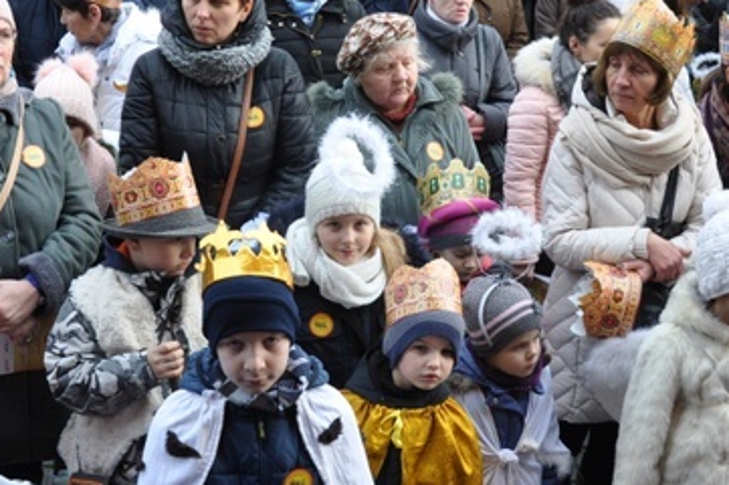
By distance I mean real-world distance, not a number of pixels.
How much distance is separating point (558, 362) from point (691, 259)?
67 cm

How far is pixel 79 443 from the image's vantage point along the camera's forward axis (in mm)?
3597

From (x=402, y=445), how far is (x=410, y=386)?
0.62 feet

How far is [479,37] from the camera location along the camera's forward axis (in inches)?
242

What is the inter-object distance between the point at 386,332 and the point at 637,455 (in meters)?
0.97

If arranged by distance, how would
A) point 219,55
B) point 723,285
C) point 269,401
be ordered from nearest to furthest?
point 269,401
point 723,285
point 219,55

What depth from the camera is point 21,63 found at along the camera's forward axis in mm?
6071

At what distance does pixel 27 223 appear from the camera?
3858 mm

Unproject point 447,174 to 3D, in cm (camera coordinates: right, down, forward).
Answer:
(33, -27, 451)

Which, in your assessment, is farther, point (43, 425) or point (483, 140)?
point (483, 140)

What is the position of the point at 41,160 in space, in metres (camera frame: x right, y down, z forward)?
(-1.14, -0.29, 3.93)

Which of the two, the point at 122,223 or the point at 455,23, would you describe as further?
the point at 455,23

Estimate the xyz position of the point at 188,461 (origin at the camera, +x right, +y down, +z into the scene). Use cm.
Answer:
(-49, 61, 318)

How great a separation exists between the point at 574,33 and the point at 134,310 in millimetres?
2884

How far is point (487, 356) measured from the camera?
401 cm

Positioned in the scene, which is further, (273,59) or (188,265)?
(273,59)

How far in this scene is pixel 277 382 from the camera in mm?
3232

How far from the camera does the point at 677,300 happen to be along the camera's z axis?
403cm

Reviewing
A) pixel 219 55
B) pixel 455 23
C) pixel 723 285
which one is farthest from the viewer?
pixel 455 23

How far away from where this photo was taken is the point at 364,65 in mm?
4789

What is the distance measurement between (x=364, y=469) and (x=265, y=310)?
1.99 feet

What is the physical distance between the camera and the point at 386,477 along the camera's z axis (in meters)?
3.76

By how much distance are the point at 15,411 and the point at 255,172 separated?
58.2 inches
